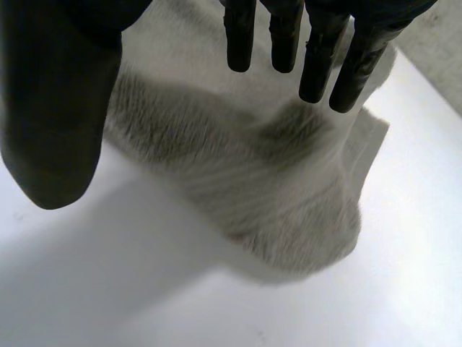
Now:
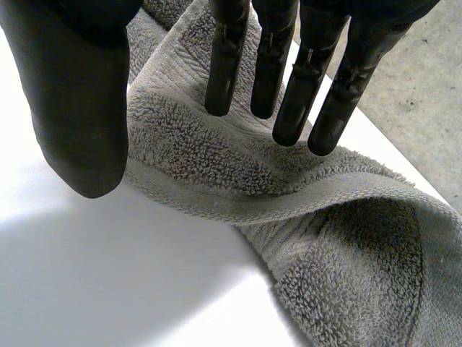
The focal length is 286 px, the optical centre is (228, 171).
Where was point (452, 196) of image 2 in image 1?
out of view
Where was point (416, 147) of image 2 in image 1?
[436, 64]
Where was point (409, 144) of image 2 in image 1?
[429, 62]
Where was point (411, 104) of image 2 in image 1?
[436, 18]
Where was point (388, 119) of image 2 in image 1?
[410, 37]
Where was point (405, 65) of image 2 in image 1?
out of view
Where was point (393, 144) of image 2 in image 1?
[412, 63]
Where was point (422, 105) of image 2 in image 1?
[447, 18]
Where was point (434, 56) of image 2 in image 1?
out of view
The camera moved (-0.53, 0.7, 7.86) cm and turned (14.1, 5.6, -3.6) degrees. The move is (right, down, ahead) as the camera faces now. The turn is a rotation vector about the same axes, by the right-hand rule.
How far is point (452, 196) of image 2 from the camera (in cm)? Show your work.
Match in image 1: out of view, so can't triangulate
Depth ≈ 53.5 cm
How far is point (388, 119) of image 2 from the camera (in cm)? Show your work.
Match in image 1: (410, 37)
Lens distortion: small
Corrected for the turn = (410, 37) rotated by (-14.1, -5.6, 3.6) degrees = (367, 129)
Shift in x = 367 - 388 = -21 px
Pixels from centre = 367 - 228 = 139 px
Depth = (focal length · move right - pixels from centre · move ahead) / shift = (286 · (-0.53) - 139 · 7.86) / (-21) = (-151.58 - 1092.54) / (-21) = -1244.12 / (-21) = 59.2 cm
